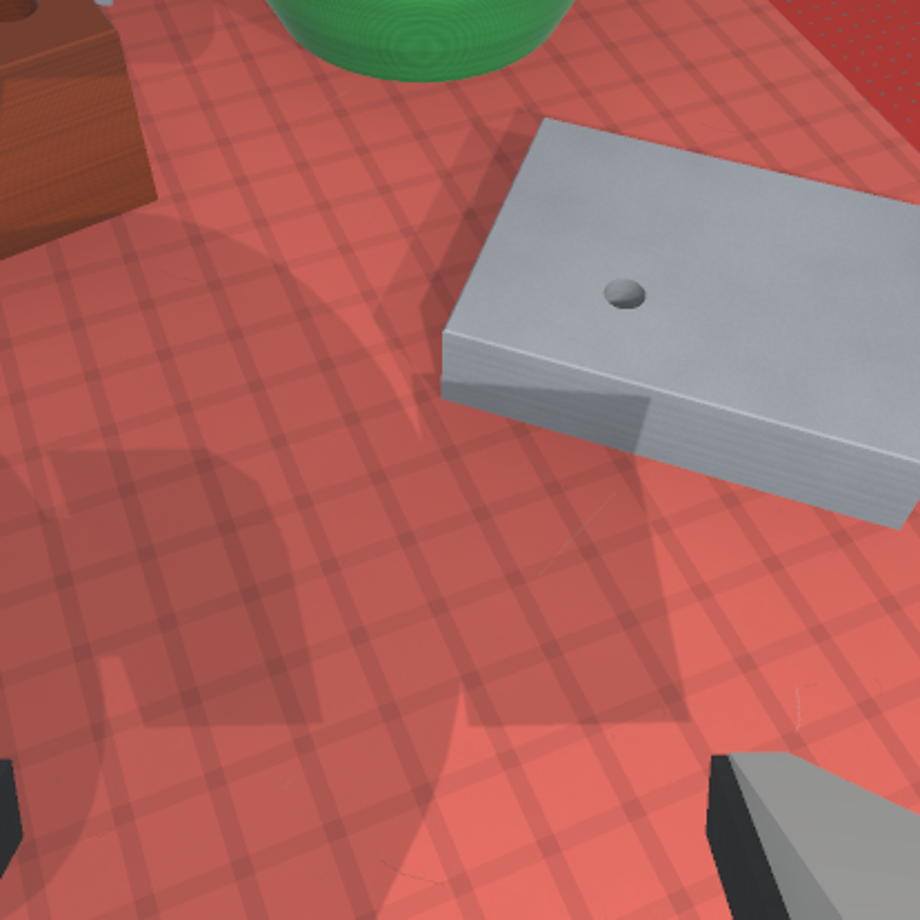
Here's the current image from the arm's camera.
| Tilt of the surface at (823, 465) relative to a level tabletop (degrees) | 90 |
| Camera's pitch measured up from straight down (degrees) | 35 |
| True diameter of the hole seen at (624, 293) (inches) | 0.4 |
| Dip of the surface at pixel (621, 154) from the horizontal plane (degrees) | 0 |
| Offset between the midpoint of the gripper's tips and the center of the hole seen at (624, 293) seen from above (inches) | 5.5 |
